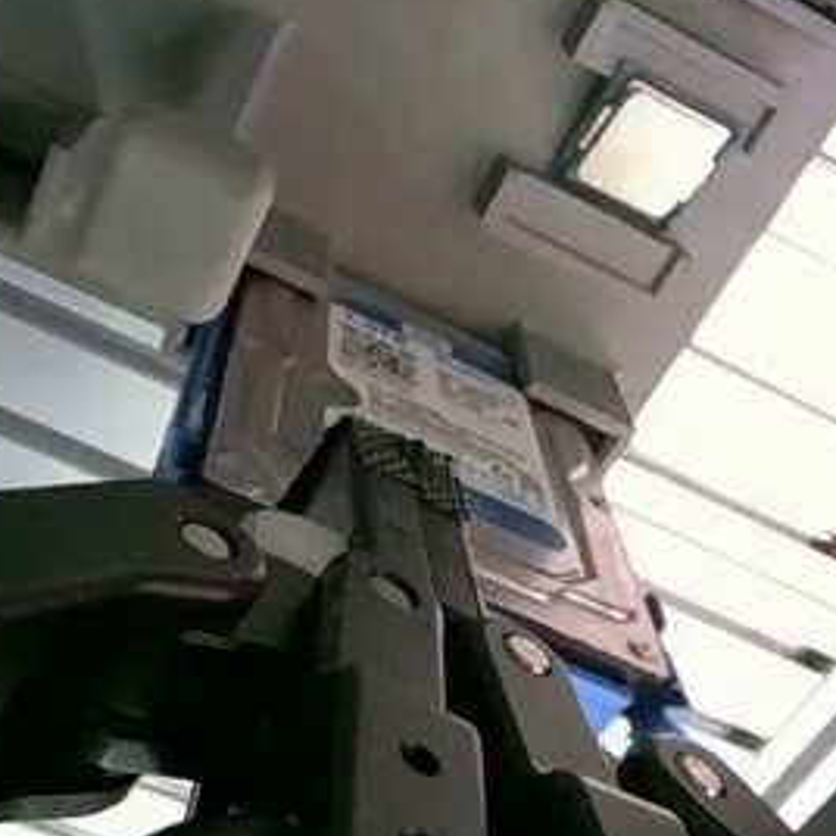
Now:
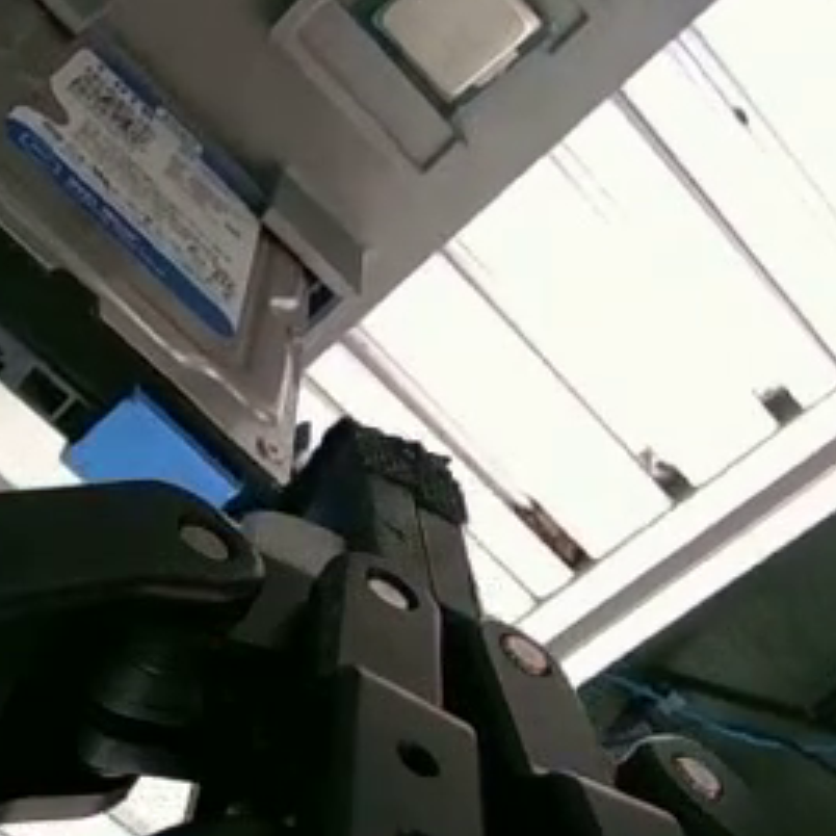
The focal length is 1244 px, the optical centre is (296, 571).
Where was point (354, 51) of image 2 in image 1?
[559, 213]
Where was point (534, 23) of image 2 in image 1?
[724, 133]
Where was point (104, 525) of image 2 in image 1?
on the gripper
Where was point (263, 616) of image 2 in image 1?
on the gripper
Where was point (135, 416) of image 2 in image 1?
hidden
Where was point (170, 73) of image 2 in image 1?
[396, 284]
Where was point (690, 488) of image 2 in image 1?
out of view
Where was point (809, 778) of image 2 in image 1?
out of view
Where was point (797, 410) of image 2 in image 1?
out of view
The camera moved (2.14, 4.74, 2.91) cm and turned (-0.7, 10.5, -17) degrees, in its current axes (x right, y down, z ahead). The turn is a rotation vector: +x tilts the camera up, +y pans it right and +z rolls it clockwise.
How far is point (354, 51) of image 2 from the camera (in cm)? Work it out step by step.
Match in image 1: (559, 213)
Lens distortion: small
Without the rotation = (559, 213) rotated by (0.7, -10.5, 17) degrees = (423, 264)
Disparity in y = 264 - 51 = 213 px
Pixels from centre = 264 - 571 = -307 px
Depth = (focal length * move down - pixels from centre * move ahead) / disparity = (1244 * 4.74 - (-307) * 2.91) / 213 = (5896.56 - (-893.37)) / 213 = 6789.93 / 213 = 31.9 cm
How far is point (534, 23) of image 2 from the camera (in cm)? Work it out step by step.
Match in image 1: (724, 133)
Lens distortion: small
Without the rotation = (724, 133) rotated by (0.7, -10.5, 17) degrees = (590, 244)
Disparity in y = 244 - 23 = 221 px
Pixels from centre = 244 - 571 = -327 px
Depth = (focal length * move down - pixels from centre * move ahead) / disparity = (1244 * 4.74 - (-327) * 2.91) / 221 = (5896.56 - (-951.57)) / 221 = 6848.13 / 221 = 31.0 cm
